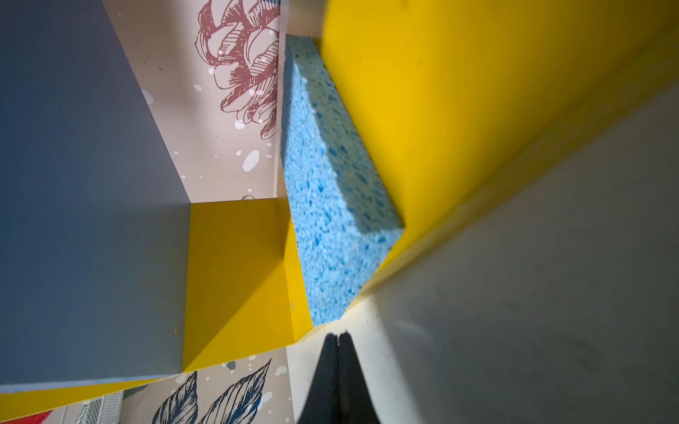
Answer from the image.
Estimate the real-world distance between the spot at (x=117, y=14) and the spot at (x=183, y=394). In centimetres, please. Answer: 64.8 centimetres.
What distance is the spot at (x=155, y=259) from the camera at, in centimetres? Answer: 20.5 centimetres.
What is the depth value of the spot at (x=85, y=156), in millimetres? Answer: 129 millimetres.
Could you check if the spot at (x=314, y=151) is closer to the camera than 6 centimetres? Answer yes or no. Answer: No.
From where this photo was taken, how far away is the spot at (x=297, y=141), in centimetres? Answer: 11.3 centimetres.
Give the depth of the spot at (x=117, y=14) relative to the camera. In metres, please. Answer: 0.298 metres.
